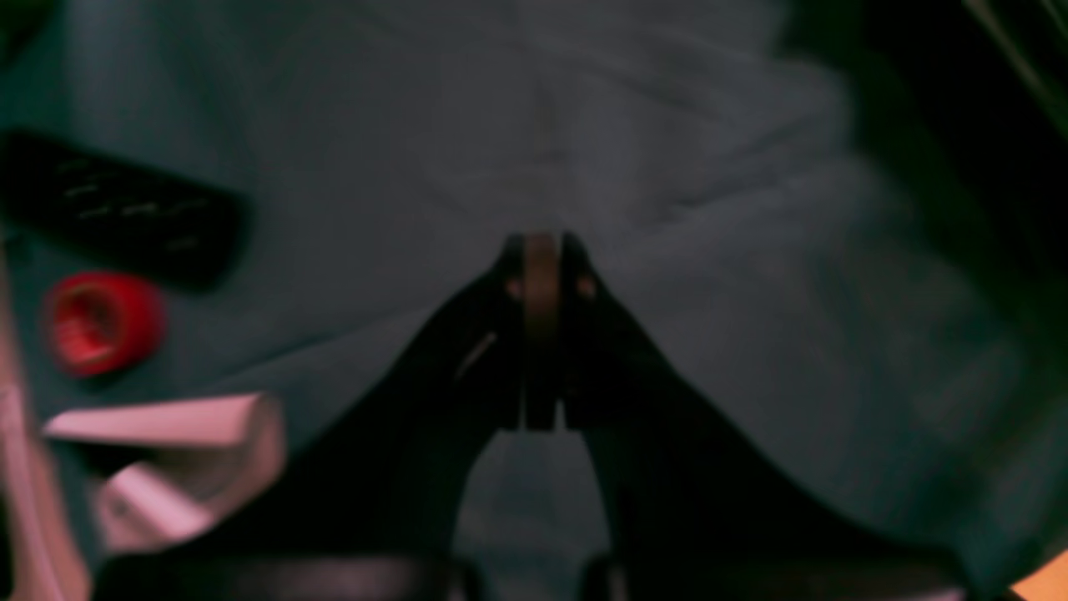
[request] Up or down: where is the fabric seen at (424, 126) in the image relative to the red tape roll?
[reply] Up.
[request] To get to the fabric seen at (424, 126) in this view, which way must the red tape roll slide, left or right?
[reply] Right.
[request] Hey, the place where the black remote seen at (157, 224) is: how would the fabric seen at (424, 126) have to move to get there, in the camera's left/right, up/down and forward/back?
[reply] Left 11.8 centimetres, then down 4.0 centimetres, then forward 0.5 centimetres.
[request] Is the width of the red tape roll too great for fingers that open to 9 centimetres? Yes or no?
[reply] No.
